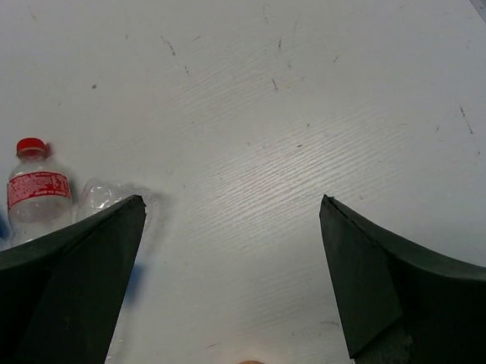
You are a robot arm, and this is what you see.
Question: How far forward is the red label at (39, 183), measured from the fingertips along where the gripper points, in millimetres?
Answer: About 126 millimetres.

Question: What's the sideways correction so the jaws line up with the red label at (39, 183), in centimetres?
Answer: Roughly 21.7 centimetres to the left.

